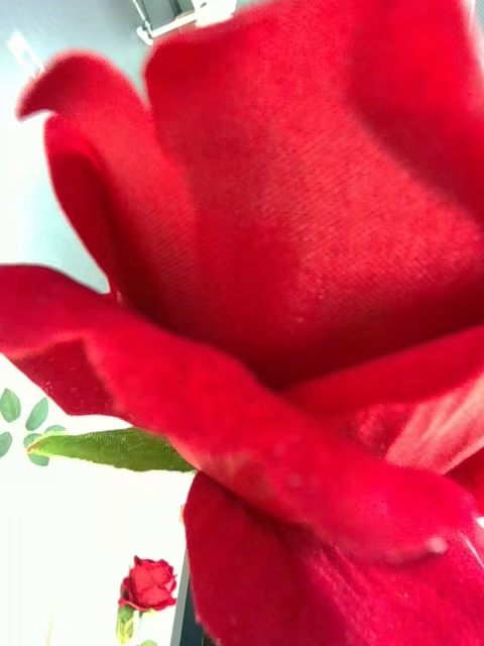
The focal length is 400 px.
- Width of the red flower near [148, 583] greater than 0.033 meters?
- yes
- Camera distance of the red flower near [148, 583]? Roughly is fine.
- about 58 centimeters
